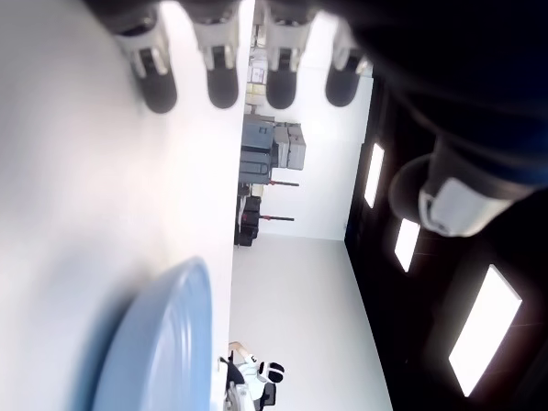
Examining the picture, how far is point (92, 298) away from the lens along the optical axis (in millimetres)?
99

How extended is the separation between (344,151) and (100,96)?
4.570 m

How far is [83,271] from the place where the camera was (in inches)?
3.64

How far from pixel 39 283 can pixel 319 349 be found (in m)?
3.567

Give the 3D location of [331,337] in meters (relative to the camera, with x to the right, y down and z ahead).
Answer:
(0.554, 1.260, 3.500)

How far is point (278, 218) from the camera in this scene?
498.5 centimetres

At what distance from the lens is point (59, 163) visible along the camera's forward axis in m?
0.074

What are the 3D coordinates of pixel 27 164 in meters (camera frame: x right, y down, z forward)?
(-0.048, -0.008, 0.062)

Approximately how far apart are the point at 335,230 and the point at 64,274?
197.08 inches

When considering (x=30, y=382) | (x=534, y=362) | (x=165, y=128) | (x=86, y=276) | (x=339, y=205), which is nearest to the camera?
(x=30, y=382)

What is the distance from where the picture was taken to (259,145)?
3885mm

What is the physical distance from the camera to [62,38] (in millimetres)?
64

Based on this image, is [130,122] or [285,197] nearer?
[130,122]

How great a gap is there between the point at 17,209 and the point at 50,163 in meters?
0.014

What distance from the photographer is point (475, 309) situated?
227.5 cm

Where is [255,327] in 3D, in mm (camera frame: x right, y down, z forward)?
(-172, 1144, 3467)

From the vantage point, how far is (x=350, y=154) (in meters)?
4.544

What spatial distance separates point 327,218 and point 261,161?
1.435m

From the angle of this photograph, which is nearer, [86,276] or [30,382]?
[30,382]

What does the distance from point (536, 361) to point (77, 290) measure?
2918mm

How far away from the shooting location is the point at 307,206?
16.006ft

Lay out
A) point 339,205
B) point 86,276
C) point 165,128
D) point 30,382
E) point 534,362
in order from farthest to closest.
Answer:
1. point 339,205
2. point 534,362
3. point 165,128
4. point 86,276
5. point 30,382
